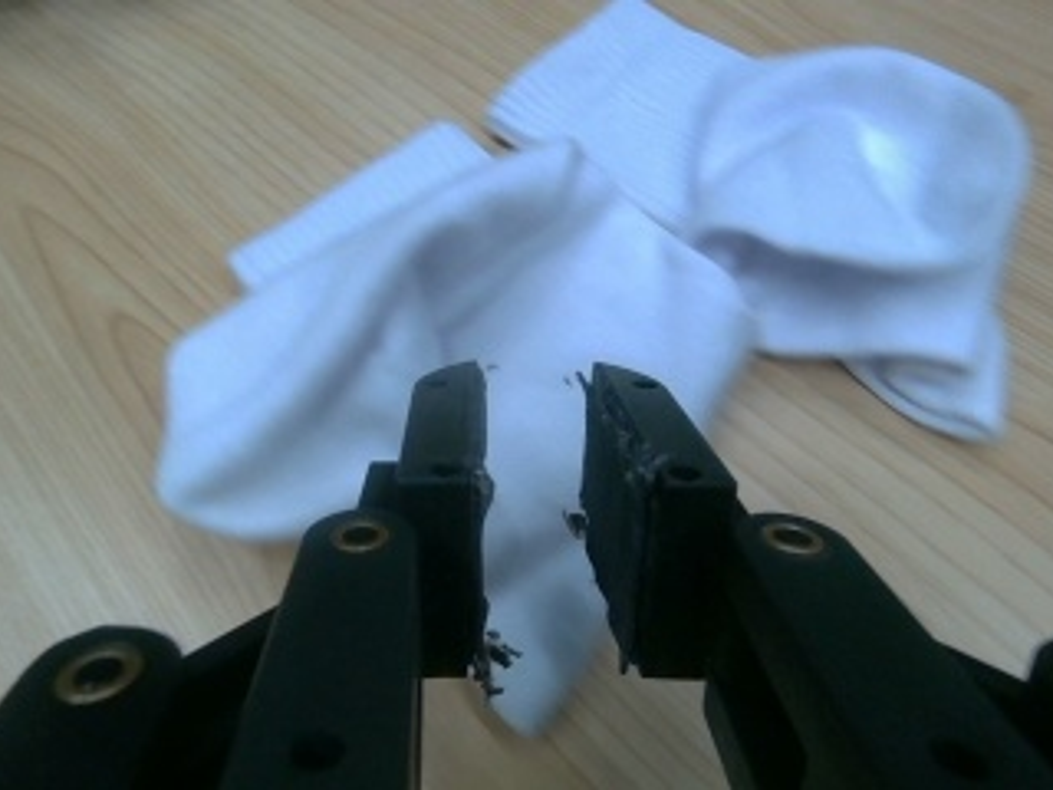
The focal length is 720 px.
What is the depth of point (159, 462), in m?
0.15
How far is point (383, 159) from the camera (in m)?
0.19
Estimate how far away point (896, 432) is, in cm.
15.2
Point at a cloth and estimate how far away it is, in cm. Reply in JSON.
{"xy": [830, 162], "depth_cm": 15.6}
